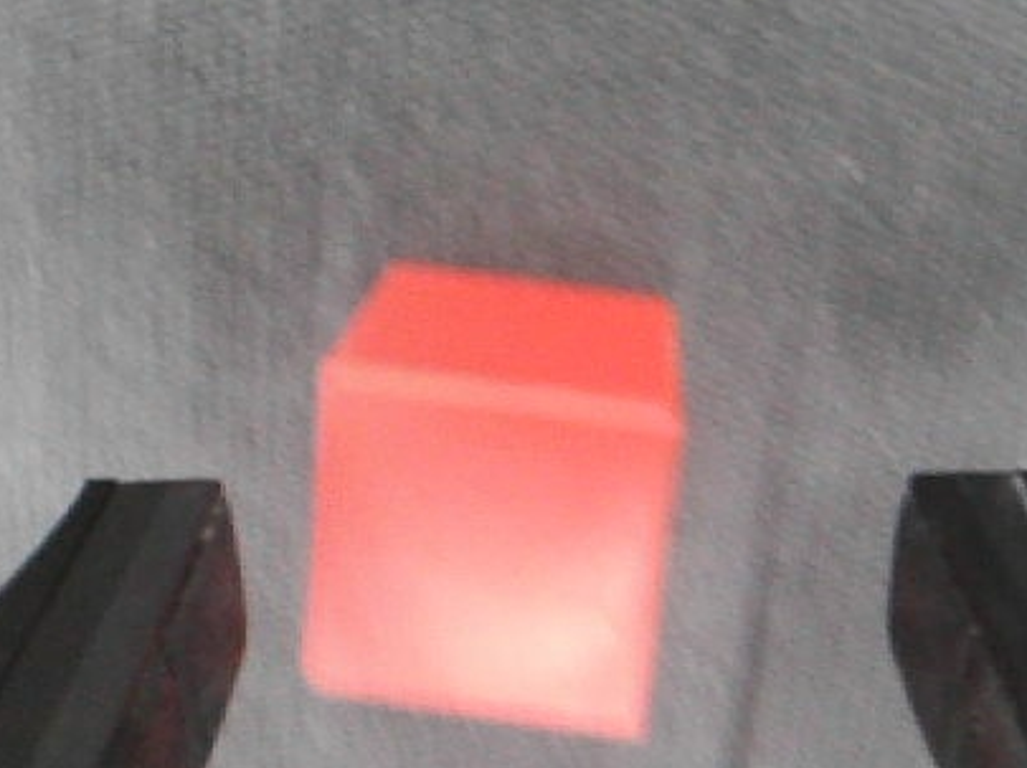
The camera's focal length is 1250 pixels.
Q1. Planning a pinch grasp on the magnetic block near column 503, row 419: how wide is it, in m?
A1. 0.032 m.

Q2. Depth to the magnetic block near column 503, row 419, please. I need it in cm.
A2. 11.2 cm.

